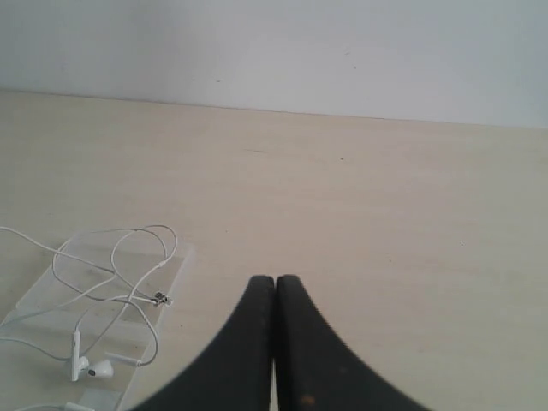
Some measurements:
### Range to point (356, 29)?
Roughly 60.3 centimeters

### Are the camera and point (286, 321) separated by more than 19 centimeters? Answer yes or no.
No

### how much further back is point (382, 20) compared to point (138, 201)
Roughly 13.0 centimeters

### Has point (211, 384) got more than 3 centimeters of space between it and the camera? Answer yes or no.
Yes

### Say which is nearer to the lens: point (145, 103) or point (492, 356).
Point (492, 356)

